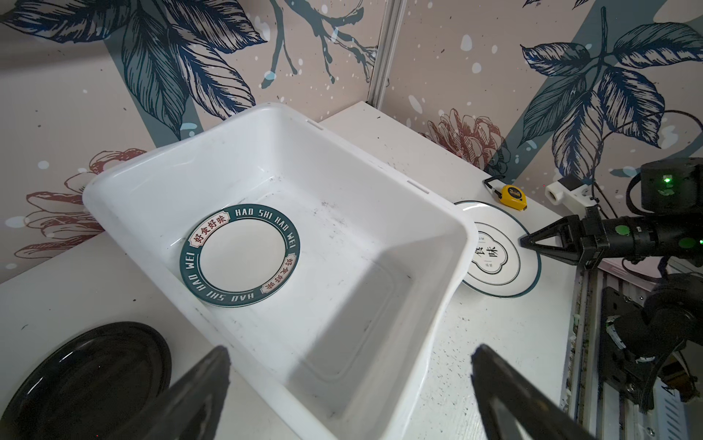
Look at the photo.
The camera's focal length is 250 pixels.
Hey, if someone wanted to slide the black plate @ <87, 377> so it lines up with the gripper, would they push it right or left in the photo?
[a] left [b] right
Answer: b
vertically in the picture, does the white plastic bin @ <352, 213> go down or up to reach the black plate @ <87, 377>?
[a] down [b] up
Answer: a
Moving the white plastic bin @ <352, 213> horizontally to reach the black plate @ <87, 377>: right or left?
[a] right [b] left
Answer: b
